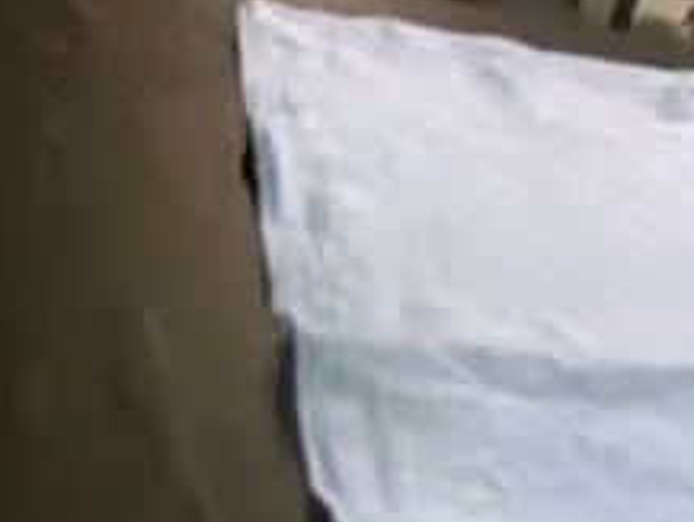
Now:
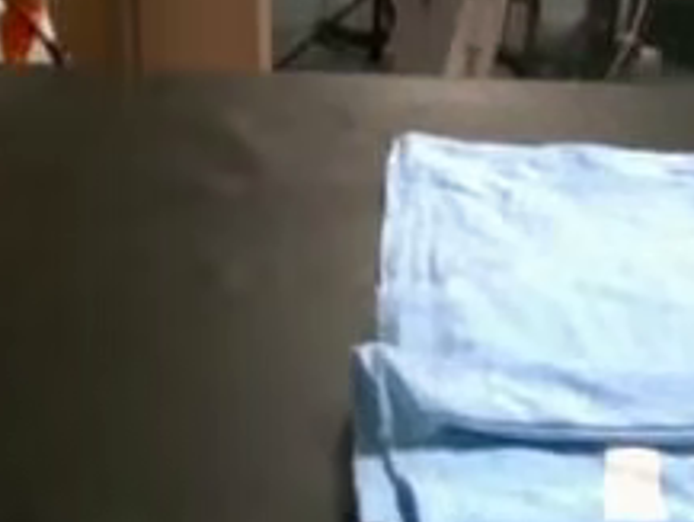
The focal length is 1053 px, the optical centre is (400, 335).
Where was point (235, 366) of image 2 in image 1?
[47, 195]
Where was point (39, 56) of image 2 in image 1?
out of view
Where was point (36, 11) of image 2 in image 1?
out of view
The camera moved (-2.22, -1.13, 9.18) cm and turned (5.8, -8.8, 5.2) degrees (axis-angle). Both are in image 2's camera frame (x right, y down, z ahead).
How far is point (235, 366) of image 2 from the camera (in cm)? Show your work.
Match in image 1: (47, 195)
Lens distortion: small
Corrected for the turn = (47, 195) rotated by (-5.8, 8.8, -5.2) degrees = (215, 330)
Shift in y = 330 - 366 = -36 px
Pixels from centre = 330 - 335 = -5 px
Depth = (focal length * move down - pixels from centre * move ahead) / shift = (1053 * (-1.13) - (-5) * 9.18) / (-36) = (-1189.89 - (-45.9)) / (-36) = -1143.99 / (-36) = 31.8 cm
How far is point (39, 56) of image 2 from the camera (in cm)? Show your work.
Match in image 1: out of view, so can't triangulate
Depth ≈ 111.2 cm
